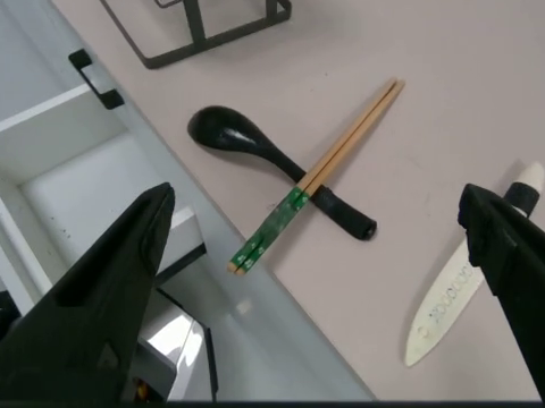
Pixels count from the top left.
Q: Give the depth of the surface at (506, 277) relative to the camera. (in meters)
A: 0.093 meters
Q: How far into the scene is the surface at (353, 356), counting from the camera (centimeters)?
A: 23.8 centimeters
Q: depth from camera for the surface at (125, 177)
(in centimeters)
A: 74.4 centimeters
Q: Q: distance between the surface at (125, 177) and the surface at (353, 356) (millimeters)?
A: 630 millimeters
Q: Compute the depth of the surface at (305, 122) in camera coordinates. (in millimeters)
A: 318 millimeters
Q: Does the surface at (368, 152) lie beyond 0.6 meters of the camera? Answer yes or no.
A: no
